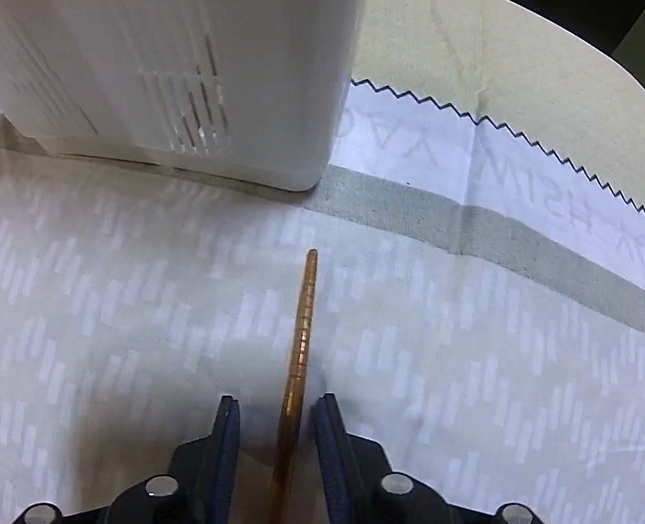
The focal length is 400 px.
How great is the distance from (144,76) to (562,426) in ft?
0.617

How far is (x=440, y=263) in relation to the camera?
146 mm

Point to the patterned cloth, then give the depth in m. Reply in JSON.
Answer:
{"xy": [81, 340], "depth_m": 0.125}

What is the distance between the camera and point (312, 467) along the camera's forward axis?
0.388 ft

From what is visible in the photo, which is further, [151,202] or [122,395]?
[151,202]

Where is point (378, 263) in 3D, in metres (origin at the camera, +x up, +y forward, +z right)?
(0.000, 0.144, 0.020)

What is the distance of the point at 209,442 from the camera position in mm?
90

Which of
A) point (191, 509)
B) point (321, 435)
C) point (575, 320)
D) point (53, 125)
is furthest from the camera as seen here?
point (575, 320)

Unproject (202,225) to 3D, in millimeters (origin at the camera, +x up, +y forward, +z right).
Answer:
(14, 143, -44)

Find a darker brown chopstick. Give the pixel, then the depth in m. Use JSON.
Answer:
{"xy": [300, 334], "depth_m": 0.133}

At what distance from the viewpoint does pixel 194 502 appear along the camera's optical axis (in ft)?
0.225

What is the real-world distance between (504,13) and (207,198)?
23.8cm

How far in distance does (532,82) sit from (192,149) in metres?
0.188

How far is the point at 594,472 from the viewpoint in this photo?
0.407 feet

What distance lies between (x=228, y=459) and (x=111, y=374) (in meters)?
0.059

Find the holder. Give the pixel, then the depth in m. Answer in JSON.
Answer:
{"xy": [159, 34], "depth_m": 0.080}

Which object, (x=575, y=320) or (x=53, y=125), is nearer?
(x=53, y=125)

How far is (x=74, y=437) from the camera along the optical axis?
0.112m

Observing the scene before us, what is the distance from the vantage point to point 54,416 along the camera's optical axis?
11.4 centimetres

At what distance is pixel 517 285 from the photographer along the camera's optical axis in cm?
14.7
